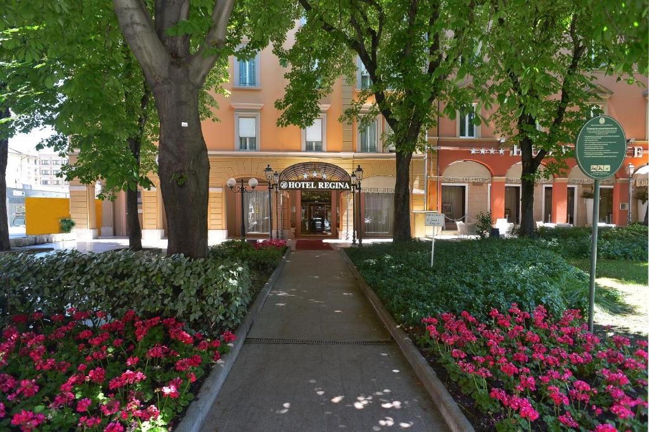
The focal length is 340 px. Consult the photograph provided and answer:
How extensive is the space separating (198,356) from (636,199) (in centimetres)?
2806

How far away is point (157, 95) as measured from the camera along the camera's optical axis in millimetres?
4793

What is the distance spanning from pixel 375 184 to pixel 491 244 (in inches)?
383

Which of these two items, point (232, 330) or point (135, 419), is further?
point (232, 330)

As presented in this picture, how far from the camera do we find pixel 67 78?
6.07 metres

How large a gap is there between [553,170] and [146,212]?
19.4 meters

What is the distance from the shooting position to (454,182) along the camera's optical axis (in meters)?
20.4

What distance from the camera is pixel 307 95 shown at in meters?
12.0

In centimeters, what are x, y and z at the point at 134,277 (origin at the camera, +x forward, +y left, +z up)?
(426, 240, -78)

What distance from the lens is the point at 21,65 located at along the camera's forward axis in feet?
23.9

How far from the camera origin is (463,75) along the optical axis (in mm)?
4125

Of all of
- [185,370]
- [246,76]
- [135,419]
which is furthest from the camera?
[246,76]

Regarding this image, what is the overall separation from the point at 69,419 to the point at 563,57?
1430cm

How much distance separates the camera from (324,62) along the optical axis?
1209 centimetres

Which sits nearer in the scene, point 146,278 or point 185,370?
point 185,370

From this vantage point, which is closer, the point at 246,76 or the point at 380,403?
the point at 380,403

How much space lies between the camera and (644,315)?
18.3 ft

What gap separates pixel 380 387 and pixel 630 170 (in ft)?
78.2

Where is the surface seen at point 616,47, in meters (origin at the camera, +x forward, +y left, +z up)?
(3.89, -3.36, 1.94)

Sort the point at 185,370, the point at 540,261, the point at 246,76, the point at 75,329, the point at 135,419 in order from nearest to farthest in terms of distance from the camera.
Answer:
the point at 135,419, the point at 185,370, the point at 75,329, the point at 540,261, the point at 246,76

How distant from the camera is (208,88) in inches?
527

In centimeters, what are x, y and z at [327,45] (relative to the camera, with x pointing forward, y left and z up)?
(1107, -9, 558)

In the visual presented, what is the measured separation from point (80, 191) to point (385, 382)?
2157 cm
